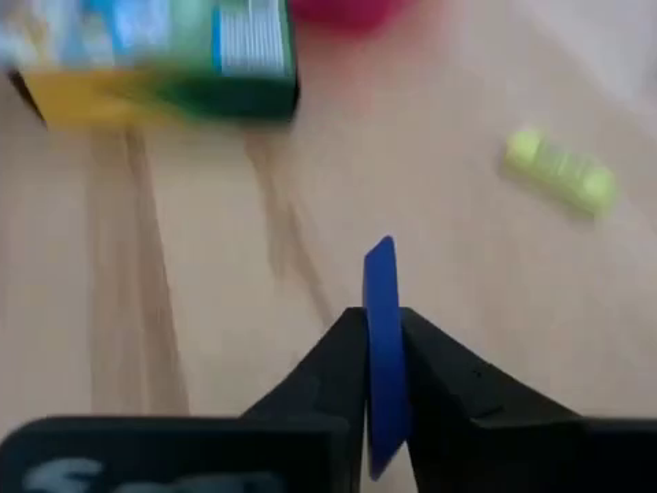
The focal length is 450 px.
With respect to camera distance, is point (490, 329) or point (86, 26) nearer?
point (490, 329)

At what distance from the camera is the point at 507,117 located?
210mm

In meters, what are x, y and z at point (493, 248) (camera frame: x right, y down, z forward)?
(0.061, 0.001, 0.164)

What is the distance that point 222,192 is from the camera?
0.164 metres

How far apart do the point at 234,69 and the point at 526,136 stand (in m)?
0.126

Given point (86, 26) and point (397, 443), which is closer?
point (397, 443)

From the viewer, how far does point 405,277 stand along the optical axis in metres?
0.152

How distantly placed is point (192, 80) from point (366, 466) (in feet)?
0.469

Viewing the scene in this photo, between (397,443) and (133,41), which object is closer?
(397,443)

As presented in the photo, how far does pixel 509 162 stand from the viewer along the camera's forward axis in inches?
7.51

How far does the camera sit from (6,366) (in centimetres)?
12.1

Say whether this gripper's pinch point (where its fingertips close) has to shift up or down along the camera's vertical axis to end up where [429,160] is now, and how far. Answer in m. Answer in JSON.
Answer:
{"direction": "up", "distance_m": 0.055}

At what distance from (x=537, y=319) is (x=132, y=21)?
0.185 meters

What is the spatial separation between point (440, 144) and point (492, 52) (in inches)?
3.43

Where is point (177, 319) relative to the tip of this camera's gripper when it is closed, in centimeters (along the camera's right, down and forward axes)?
(-5.7, 0.3, 2.5)

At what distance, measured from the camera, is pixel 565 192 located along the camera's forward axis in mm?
181

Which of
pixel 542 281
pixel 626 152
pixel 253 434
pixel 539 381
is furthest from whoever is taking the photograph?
pixel 626 152

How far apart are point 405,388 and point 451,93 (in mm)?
171

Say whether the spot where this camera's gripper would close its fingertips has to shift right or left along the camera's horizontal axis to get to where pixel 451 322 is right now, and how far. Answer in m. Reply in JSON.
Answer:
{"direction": "right", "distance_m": 0.029}

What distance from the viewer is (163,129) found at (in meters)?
0.179

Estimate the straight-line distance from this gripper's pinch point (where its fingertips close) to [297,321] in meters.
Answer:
0.037

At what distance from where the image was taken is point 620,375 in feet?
0.460

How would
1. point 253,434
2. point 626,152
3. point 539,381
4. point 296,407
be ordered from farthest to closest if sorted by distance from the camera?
point 626,152, point 539,381, point 296,407, point 253,434

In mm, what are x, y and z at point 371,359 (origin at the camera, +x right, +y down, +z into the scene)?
(8, 22, 86)

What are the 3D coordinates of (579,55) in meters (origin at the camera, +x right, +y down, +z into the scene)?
(0.144, -0.109, 0.250)

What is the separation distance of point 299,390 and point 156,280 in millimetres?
92

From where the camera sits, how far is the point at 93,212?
0.153 meters
